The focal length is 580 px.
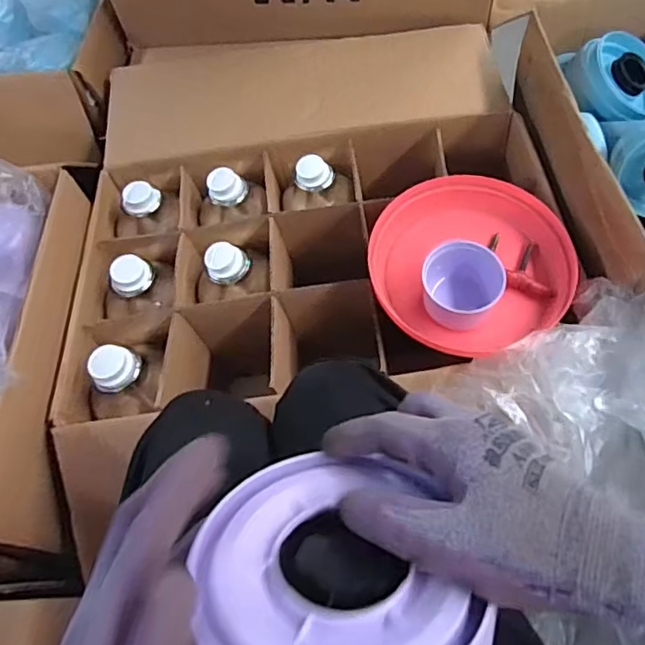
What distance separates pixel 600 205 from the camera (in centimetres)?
61.1

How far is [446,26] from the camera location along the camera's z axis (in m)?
0.817

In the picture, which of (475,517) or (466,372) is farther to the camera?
(466,372)

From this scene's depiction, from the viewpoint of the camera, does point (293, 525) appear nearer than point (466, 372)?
Yes

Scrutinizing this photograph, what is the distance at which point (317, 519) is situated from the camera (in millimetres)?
296

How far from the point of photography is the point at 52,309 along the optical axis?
2.304 ft

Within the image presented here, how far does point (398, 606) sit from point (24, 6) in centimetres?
110.1

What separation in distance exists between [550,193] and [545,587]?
57.0cm

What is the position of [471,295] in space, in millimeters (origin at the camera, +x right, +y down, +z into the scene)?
(174, -33, 653)

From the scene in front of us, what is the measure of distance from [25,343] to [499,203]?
1.830 feet

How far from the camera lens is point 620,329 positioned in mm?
579

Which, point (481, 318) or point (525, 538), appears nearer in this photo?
point (525, 538)

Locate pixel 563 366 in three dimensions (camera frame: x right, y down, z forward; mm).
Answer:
(240, 41, 562)

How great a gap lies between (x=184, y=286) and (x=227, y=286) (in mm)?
52

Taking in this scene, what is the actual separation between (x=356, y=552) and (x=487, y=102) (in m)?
0.674

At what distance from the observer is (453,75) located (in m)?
0.775

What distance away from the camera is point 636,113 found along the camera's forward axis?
0.704 metres

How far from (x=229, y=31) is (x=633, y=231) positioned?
0.666 m

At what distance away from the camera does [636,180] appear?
0.669 m

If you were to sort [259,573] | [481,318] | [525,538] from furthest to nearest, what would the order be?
[481,318] → [259,573] → [525,538]

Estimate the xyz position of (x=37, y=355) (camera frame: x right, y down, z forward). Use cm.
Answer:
(-30.3, 2.8, 67.2)

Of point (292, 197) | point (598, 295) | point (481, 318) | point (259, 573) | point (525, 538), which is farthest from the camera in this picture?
point (292, 197)

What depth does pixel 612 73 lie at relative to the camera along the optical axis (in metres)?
0.711
